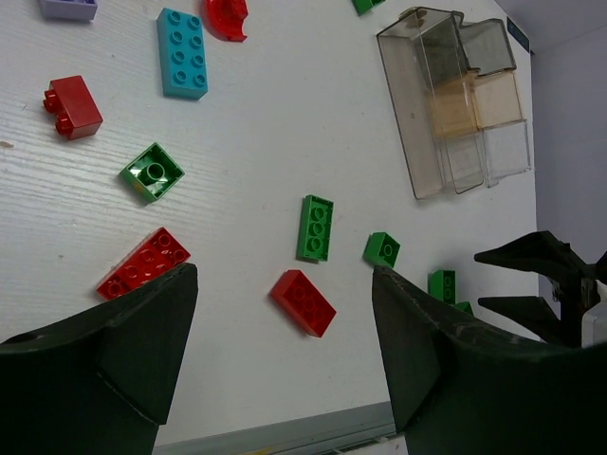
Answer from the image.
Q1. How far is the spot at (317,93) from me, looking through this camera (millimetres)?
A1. 409 millimeters.

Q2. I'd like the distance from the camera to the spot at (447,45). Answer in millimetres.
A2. 489 millimeters.

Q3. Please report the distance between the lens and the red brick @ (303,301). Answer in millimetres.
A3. 350 millimeters.

